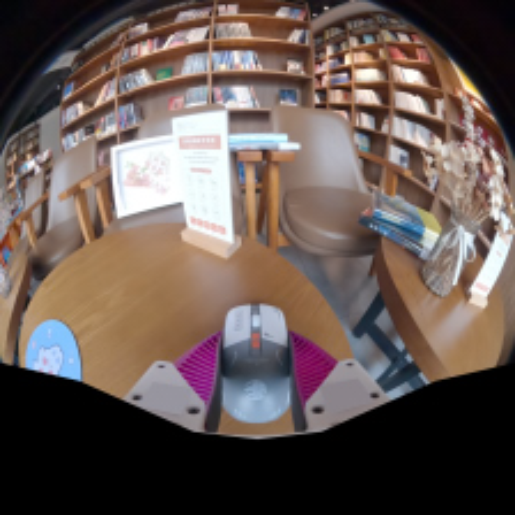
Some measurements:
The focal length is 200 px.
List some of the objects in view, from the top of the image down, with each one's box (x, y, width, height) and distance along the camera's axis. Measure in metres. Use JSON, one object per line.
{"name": "book", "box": [278, 90, 21, 16], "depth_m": 1.359}
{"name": "book", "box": [168, 97, 16, 13], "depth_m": 1.324}
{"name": "brown leather chair", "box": [103, 103, 141, 132], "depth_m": 0.690}
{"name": "brown leather chair", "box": [271, 106, 108, 152], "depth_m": 0.805}
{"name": "white menu sign", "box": [172, 110, 63, 134], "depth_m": 0.244}
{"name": "white picture frame", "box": [110, 136, 74, 82], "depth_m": 0.630}
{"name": "book", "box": [389, 145, 20, 23], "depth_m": 1.524}
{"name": "book", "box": [372, 191, 69, 50], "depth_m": 0.384}

